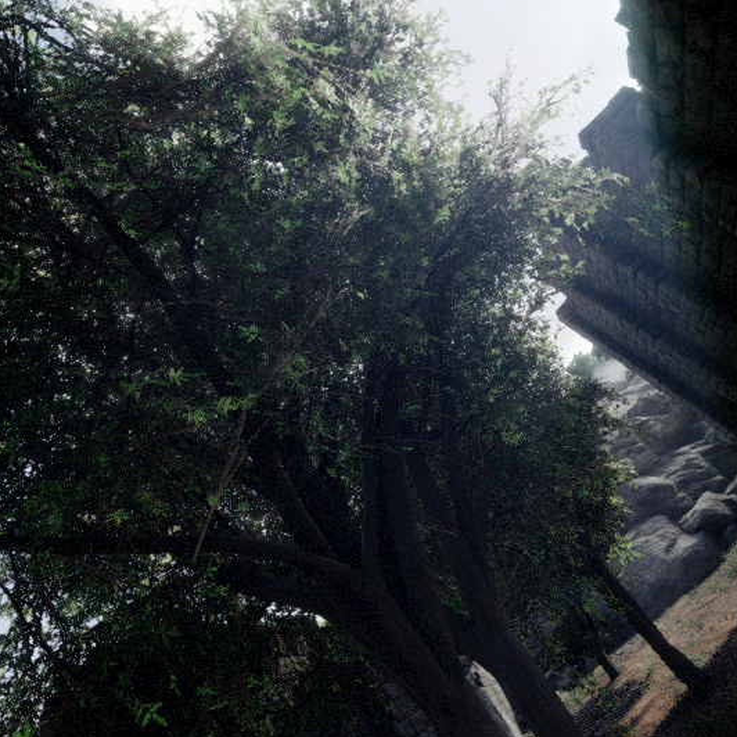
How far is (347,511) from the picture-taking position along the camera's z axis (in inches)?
186

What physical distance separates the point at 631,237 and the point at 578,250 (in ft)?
7.50

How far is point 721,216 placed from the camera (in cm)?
824

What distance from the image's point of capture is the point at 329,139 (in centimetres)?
430

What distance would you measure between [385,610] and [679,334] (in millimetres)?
15674

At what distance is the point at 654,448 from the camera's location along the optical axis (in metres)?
31.2

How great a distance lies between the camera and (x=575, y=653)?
89.5 ft

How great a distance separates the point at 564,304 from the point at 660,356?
19.5 ft

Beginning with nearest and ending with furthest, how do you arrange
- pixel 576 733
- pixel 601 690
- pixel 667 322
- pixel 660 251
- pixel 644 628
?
pixel 576 733 < pixel 601 690 < pixel 660 251 < pixel 644 628 < pixel 667 322

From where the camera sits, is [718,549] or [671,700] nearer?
[671,700]

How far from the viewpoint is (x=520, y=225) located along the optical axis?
570 centimetres

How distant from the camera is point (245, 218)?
9.37ft

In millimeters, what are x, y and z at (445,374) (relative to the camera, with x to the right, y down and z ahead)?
(956, 63, 5528)

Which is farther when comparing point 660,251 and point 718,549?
point 718,549

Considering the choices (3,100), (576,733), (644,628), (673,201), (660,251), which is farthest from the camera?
(644,628)

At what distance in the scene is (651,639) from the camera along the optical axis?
1245 centimetres

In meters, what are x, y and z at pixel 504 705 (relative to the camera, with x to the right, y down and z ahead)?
(6.79, 16.70, 23.02)

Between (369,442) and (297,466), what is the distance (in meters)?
0.86

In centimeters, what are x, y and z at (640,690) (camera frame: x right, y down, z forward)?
(882, 1039, 1493)

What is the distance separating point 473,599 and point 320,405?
3167 mm

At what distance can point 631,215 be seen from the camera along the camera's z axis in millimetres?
11201

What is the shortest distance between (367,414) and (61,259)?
2.79 m

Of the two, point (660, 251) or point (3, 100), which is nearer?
point (3, 100)
